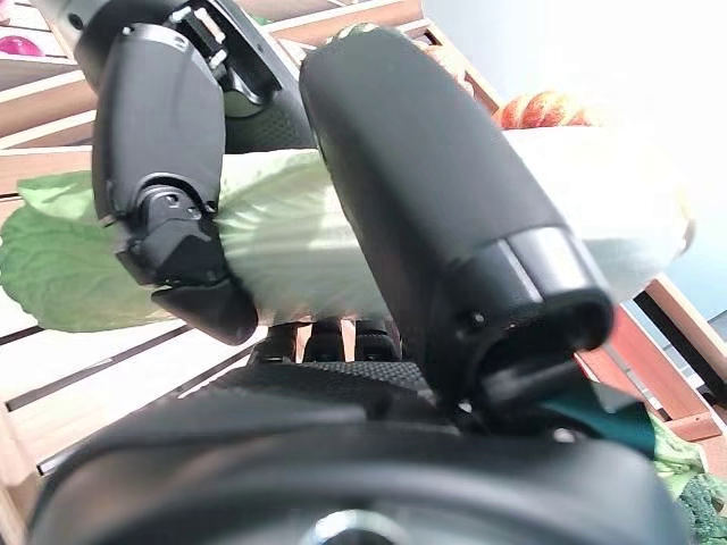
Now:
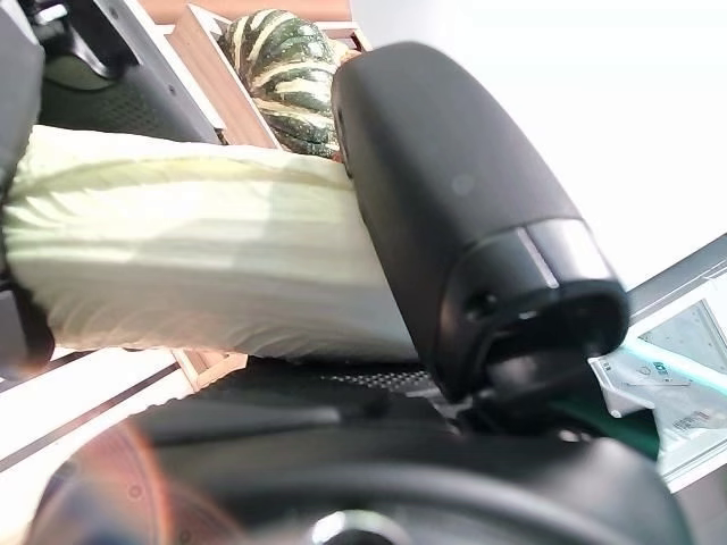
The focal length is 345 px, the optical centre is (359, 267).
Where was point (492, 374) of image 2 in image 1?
on the gripper
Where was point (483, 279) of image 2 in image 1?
on the gripper
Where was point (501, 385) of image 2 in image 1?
on the gripper
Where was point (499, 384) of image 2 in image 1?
on the gripper
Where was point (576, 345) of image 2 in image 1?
on the gripper
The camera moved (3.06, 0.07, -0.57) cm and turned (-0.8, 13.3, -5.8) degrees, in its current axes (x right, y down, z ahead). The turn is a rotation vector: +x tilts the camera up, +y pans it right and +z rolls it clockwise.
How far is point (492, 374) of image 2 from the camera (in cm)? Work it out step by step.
Match in image 1: it moves with the camera, so can't triangulate
Estimated depth ≈ 5.9 cm
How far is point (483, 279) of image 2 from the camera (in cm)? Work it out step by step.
Match in image 1: it moves with the camera, so can't triangulate
Estimated depth ≈ 5.1 cm
